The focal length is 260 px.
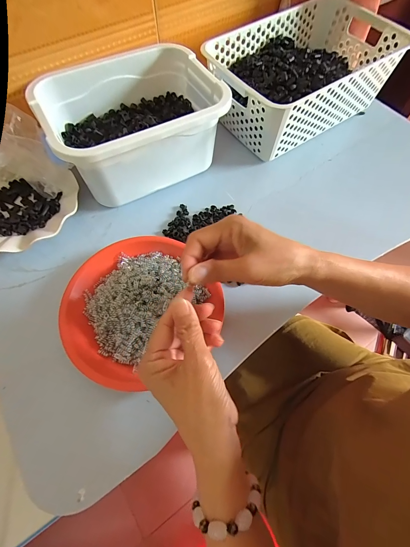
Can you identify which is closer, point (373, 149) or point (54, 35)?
point (54, 35)

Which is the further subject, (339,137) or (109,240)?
(339,137)

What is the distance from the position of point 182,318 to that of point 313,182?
375 millimetres

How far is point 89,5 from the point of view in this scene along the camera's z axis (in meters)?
0.35

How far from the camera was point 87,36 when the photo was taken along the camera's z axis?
0.38 meters

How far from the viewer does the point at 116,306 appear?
31.4cm

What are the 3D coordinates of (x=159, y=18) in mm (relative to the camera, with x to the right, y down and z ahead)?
(-71, -394, 409)

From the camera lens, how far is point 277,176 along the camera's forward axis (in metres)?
0.45

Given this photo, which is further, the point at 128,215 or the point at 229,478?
the point at 128,215

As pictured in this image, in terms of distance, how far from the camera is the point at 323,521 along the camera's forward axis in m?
0.27

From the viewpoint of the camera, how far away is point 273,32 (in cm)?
47.1

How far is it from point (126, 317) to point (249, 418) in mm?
283

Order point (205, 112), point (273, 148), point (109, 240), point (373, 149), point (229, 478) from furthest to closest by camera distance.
point (373, 149)
point (273, 148)
point (109, 240)
point (205, 112)
point (229, 478)

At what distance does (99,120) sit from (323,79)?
0.37 metres

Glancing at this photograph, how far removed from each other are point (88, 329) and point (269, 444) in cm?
32.6

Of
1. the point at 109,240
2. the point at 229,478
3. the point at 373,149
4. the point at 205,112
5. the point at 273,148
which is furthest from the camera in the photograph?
the point at 373,149

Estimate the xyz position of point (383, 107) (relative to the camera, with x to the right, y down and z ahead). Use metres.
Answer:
(0.342, -0.318, 0.508)

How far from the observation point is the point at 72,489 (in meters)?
0.27

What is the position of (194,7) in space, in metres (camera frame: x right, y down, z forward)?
(-0.017, -0.425, 0.423)

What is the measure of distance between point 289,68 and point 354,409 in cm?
48.9

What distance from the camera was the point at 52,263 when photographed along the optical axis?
1.237 ft

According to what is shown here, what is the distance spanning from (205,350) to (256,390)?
295 mm

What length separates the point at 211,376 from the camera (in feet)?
0.69
